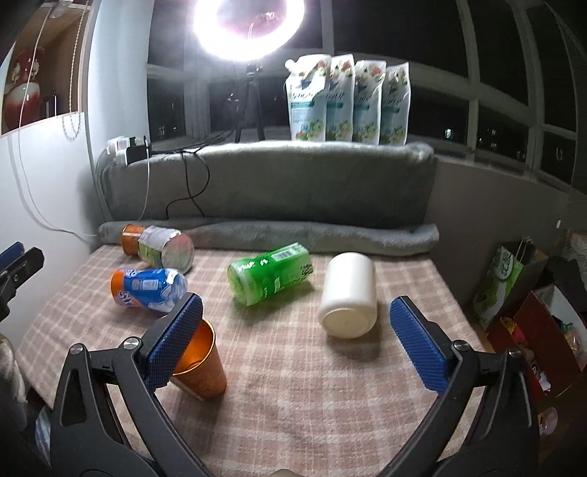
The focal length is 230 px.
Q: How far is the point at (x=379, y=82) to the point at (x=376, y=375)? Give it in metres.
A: 0.561 metres
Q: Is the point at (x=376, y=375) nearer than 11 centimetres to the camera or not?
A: no
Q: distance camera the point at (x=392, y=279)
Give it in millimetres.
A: 354 millimetres
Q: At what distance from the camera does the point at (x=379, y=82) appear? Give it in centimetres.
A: 41.6 centimetres
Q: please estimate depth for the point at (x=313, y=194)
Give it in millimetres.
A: 435 millimetres
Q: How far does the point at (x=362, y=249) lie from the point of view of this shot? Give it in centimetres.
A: 41.0 centimetres
